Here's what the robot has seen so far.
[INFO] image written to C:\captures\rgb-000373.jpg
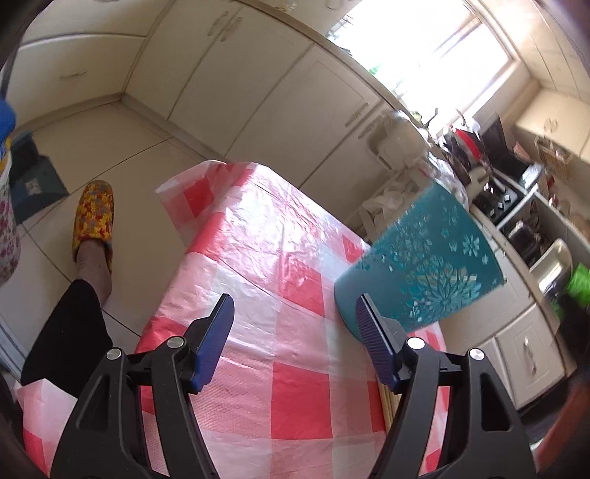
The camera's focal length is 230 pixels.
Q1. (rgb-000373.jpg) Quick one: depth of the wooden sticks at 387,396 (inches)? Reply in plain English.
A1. Close to 7 in.

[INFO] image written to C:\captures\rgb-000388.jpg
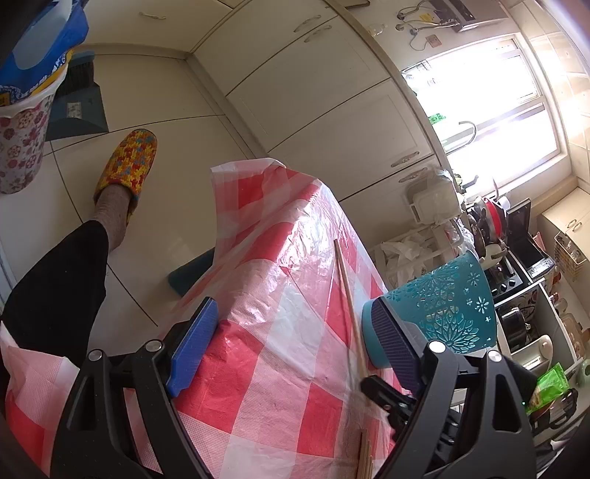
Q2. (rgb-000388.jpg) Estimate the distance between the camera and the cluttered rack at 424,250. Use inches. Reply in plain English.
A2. 31 in.

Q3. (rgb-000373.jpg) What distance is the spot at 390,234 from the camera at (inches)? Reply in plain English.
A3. 8 in.

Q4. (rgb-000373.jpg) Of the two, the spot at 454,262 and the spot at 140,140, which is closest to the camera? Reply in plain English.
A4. The closer one is the spot at 454,262.

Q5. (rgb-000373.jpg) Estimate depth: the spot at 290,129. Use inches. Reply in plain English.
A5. Around 35 in.

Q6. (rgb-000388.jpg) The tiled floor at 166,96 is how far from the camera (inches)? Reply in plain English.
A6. It's 27 in away.

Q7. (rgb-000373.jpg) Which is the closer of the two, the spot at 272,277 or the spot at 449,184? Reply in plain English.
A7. Should be the spot at 272,277.

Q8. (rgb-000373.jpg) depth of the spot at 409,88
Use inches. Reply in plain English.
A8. Roughly 45 in.

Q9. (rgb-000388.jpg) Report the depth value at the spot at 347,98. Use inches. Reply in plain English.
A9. 31 in from the camera.

